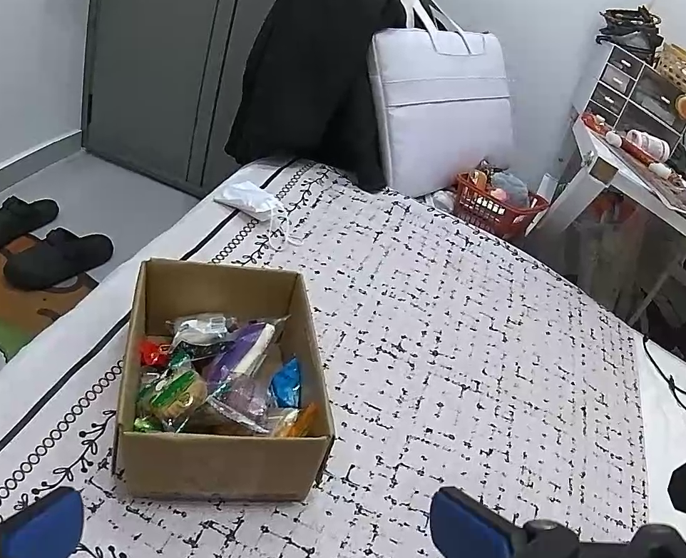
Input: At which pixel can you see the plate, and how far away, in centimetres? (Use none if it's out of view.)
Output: none
Input: Is a white face mask visible? Reply YES or NO.
Output: YES
Input: Distance of the spot at pixel [284, 31] from the lens, in centimetres?
Output: 79.8
Input: Give a pixel on the red basket, and its distance along the optical axis in centimetres. (Use none if it's out of view.)
Output: [498, 209], 85.8 cm
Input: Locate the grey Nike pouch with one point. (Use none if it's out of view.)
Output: none
Input: distance from camera to the spot at pixel [32, 287], in centimetres?
Output: 105.9
